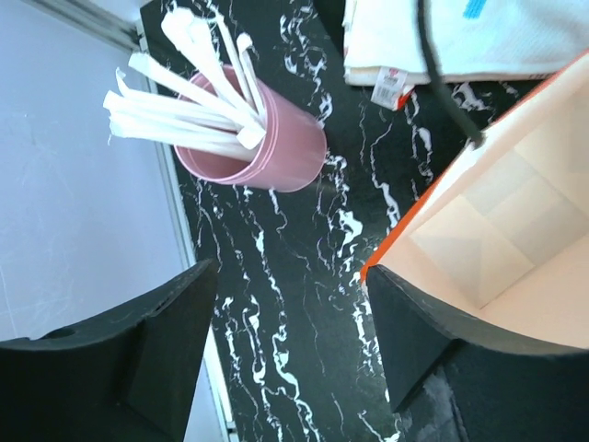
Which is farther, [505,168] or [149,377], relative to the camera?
[505,168]

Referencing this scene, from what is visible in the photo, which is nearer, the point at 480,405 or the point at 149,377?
the point at 480,405

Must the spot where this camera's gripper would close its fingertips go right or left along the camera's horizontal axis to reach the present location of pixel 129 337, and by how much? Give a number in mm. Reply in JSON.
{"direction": "left", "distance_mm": 32}

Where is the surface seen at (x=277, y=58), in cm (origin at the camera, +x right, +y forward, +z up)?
(-2.4, 46.7, 21.7)

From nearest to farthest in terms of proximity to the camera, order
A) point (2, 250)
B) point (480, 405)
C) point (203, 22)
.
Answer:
point (480, 405) → point (203, 22) → point (2, 250)

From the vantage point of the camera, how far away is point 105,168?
0.499 m

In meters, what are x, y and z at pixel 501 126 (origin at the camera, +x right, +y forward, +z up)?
(0.089, 0.154, 0.042)

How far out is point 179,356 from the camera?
0.343 ft

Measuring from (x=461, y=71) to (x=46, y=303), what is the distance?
0.504 metres

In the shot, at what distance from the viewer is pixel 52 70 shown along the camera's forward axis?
0.460m

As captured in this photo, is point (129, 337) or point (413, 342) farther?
point (413, 342)

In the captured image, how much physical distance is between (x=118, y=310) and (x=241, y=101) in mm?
269

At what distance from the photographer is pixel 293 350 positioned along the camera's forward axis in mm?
471

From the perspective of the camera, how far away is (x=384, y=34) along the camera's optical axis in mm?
380

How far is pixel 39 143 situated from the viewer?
1.386 feet

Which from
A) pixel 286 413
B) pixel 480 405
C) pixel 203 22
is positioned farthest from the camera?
pixel 286 413

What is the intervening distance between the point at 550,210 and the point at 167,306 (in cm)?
39.0

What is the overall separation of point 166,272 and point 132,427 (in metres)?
0.505

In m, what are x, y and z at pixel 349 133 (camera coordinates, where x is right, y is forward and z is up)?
(0.064, 0.433, 0.109)

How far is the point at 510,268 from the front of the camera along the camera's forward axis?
1.215 feet

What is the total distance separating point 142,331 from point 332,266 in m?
0.376

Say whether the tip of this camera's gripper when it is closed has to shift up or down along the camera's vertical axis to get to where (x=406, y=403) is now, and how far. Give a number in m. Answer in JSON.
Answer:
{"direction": "down", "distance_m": 0.031}

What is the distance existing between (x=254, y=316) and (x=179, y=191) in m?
0.217

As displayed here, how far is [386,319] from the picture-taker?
0.122 meters

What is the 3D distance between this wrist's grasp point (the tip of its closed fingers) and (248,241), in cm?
34.9

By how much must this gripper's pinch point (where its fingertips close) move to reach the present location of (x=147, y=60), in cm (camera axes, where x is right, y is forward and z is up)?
(-11.3, 12.8, 14.7)

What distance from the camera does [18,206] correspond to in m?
0.386
